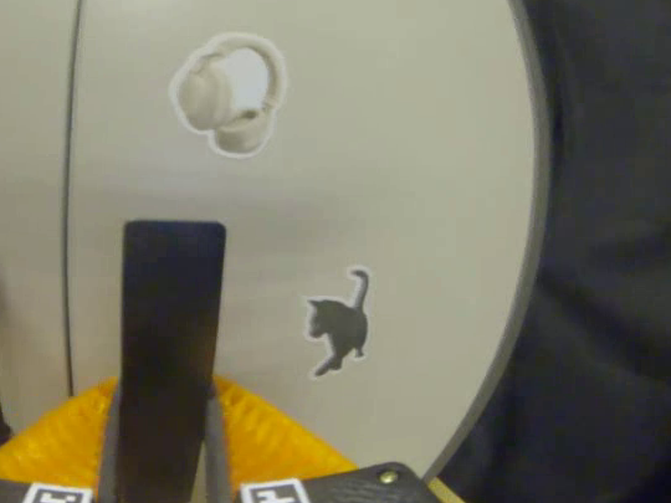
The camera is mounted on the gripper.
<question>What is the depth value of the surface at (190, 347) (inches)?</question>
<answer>4.3 inches.</answer>
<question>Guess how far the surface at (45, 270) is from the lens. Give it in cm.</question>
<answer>10.8 centimeters.</answer>
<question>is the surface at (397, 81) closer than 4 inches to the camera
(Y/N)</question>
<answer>N.</answer>
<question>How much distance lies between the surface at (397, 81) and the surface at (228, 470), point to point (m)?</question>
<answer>0.171 meters.</answer>
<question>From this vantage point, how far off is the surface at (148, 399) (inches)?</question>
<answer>4.2 inches.</answer>
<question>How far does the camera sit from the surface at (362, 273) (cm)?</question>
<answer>17.2 centimeters.</answer>
